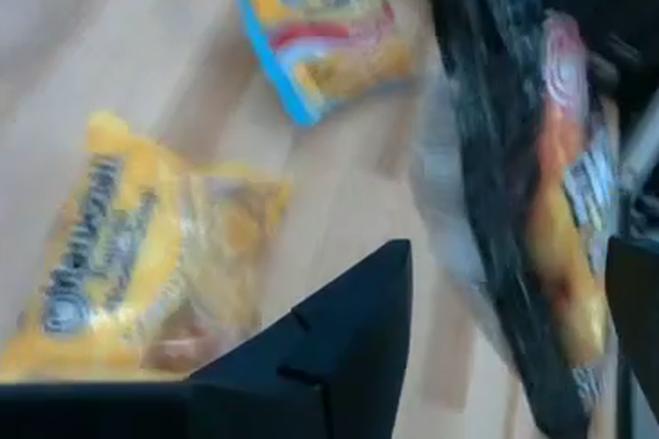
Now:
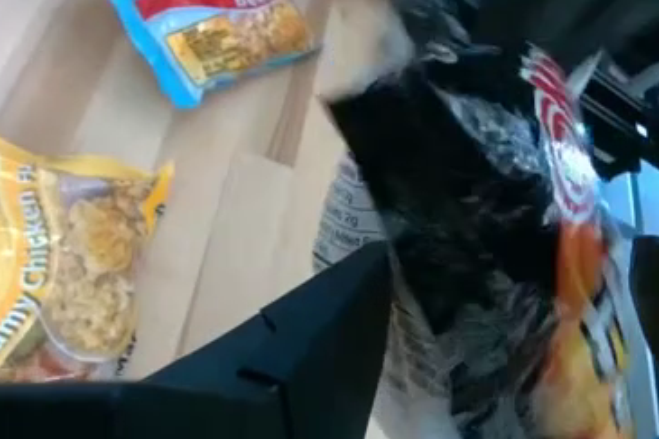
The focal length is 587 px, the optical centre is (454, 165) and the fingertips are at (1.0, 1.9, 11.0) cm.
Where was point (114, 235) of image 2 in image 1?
[246, 228]
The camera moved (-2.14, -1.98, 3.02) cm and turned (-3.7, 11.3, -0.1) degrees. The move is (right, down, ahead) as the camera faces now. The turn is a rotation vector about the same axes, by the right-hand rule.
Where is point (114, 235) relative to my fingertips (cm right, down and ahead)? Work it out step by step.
Match in image 1: (246, 228)
Lens distortion: small
Without the rotation = (246, 228) rotated by (3.7, -11.3, 0.1) degrees = (105, 193)
Parallax in y = 193 − 235 = -42 px
Pixels from centre = 193 − 165 = 28 px
Depth = (focal length × move down − pixels from centre × move ahead) / parallax = (587 × (-1.98) − 28 × 3.02) / (-42) = (-1162.26 − 84.56) / (-42) = -1246.82 / (-42) = 29.7 cm
Right of the camera ≈ -17.4 cm
Down from the camera ≈ 3.6 cm
Offset = (right, down, depth) − fingertips = (-17.4, 3.6, 29.7) − (1.0, 1.9, 11.0) = (-18.4, 1.7, 18.7) cm
Would the fingertips close on that exact spot? no
